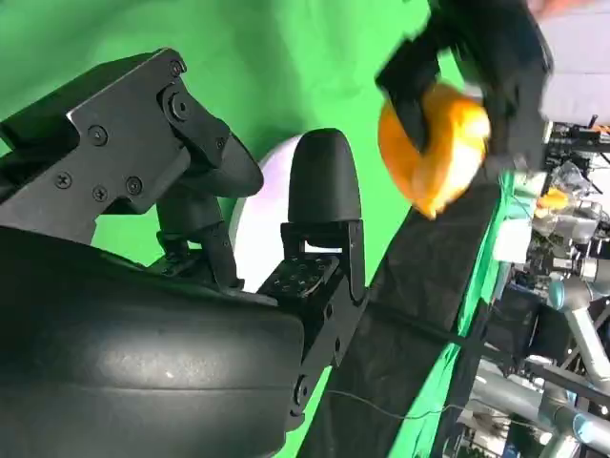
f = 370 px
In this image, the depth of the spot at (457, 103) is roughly 20.1 cm.
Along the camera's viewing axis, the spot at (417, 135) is 21.5 cm out.
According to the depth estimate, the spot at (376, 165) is 49.5 cm from the camera.
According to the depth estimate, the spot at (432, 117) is 21.0 cm from the camera.
